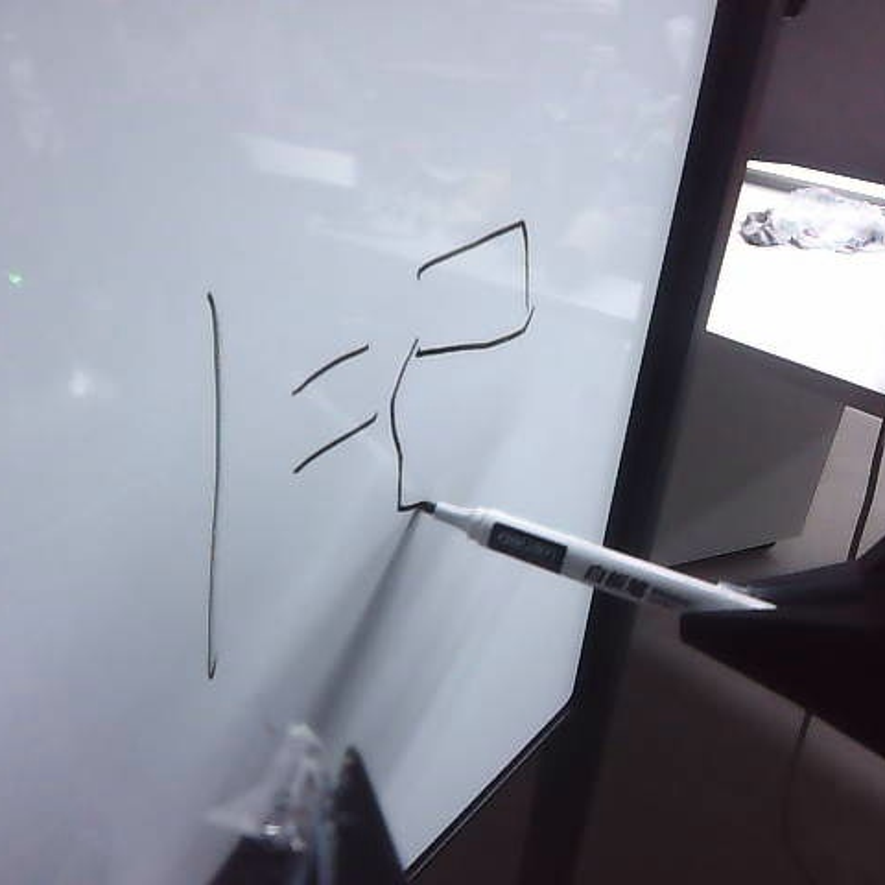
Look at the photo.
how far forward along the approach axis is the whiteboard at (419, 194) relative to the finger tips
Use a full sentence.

Depth-wise, along the approach, the whiteboard lies in front of the fingers by 19.9 centimetres.

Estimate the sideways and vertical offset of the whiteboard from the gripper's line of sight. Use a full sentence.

In the wrist camera view, aligning the jaws with the whiteboard takes a move of 1.1 centimetres to the right and 2.2 centimetres up.

